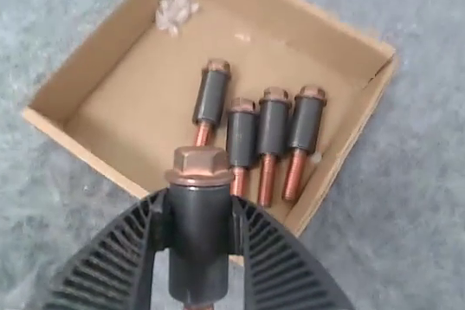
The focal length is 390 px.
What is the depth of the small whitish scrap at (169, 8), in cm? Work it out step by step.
Actual size ≈ 2.3 cm
Edges: (160, 0), (185, 21)
Size in pixels = √((185 - 160)² + (21 - 0)²) = 33 px
Depth = focal length · actual size / size in pixels = 390 · 2.3 / 33 = 27.2 cm
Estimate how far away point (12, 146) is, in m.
0.25
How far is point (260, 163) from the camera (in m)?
0.25
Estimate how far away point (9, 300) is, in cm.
22.1
